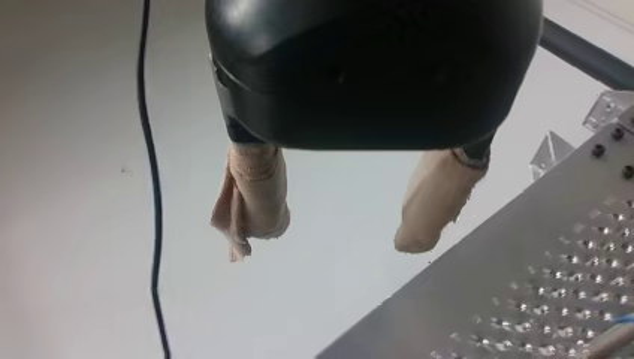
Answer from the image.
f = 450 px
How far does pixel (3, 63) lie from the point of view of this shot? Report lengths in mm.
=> 1589mm
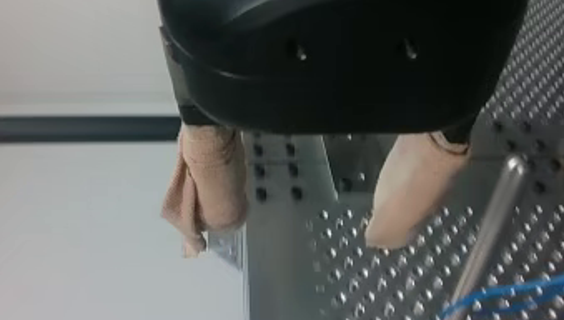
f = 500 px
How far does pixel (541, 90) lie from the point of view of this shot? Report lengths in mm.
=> 578mm
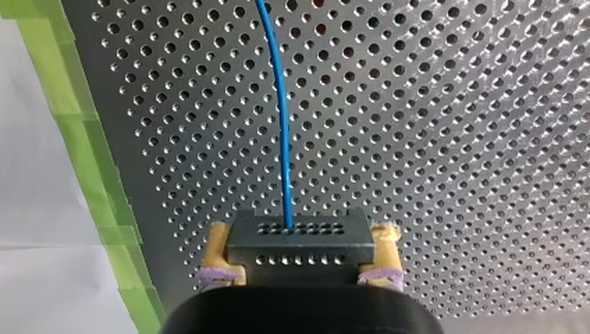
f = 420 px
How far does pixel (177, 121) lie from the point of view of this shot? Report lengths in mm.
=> 370mm
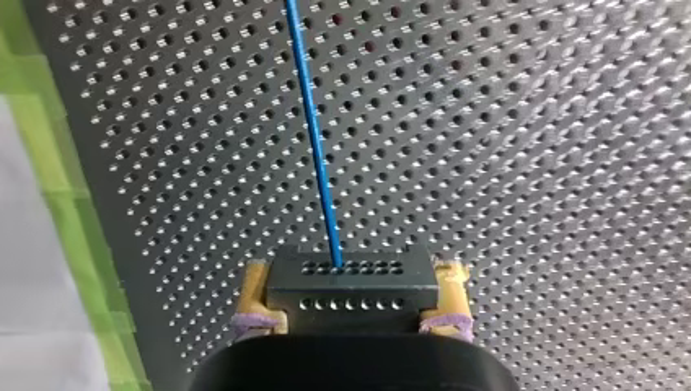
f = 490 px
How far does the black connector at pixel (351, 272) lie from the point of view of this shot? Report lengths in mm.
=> 119mm
